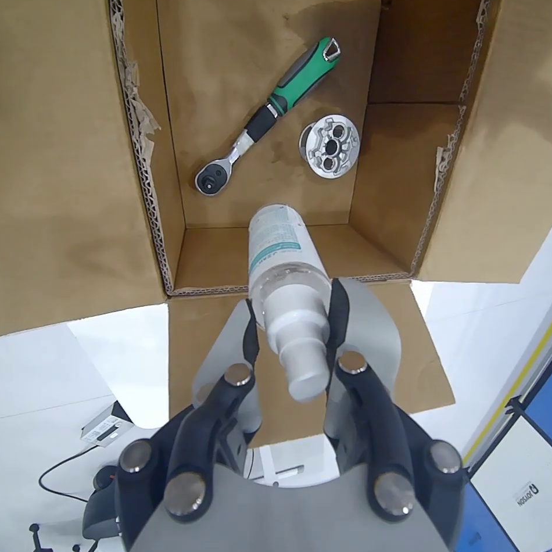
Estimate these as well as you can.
**Which of the bottle located at (290, 283) or the green handle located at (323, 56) could the wrist camera touch with a longer straight move?
A) the green handle
B) the bottle**
A

**If the camera may only move in a straight line, which of the bottle located at (290, 283) or the green handle is the shorter trip to bump?
A) the green handle
B) the bottle**
B

**Does the left side of the frame lie nearer to the box located at (49, 177) than the right side does?
A) no
B) yes**
B

